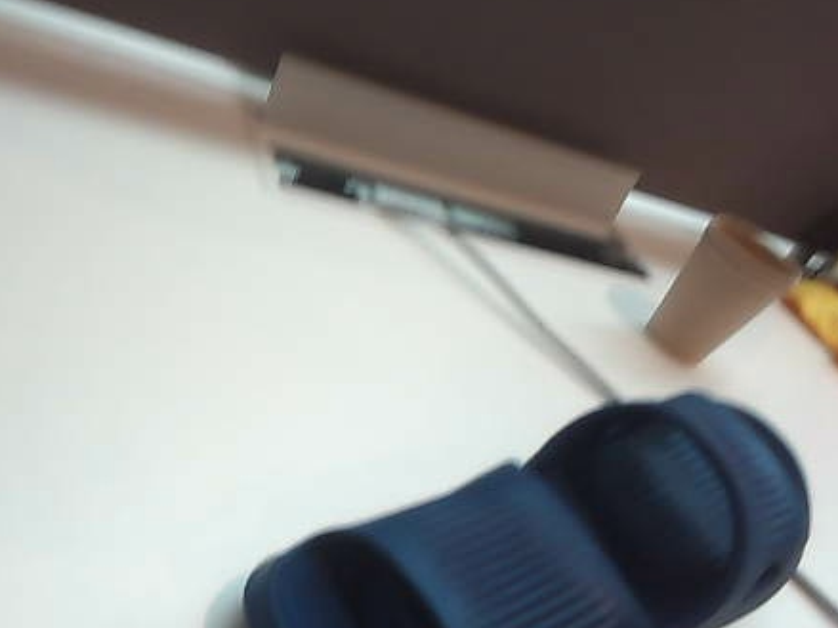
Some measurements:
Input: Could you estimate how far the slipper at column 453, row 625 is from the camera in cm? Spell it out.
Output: Thirty-three centimetres
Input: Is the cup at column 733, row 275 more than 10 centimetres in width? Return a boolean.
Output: False
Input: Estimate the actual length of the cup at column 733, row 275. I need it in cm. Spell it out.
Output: Eleven centimetres
